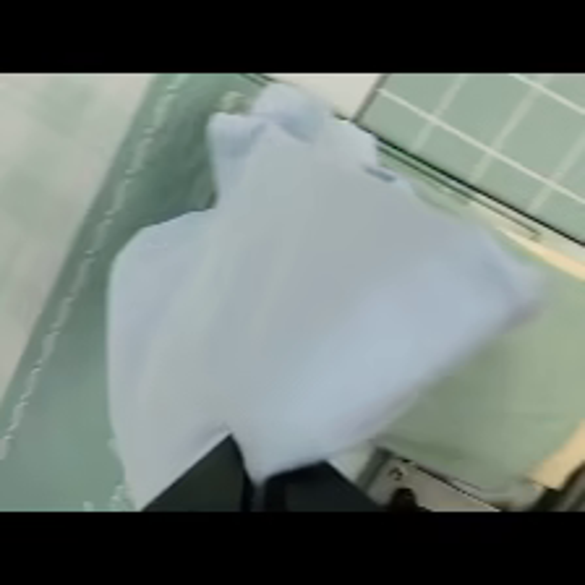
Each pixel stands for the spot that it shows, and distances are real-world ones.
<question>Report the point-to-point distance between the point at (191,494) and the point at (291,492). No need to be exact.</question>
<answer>Straight line: 1in.</answer>
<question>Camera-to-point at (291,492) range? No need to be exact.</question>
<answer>6in, roughly.</answer>
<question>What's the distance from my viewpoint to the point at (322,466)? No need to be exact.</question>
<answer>I'd estimate 6in.</answer>
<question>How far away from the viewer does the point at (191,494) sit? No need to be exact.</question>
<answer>Looks like 5in.</answer>
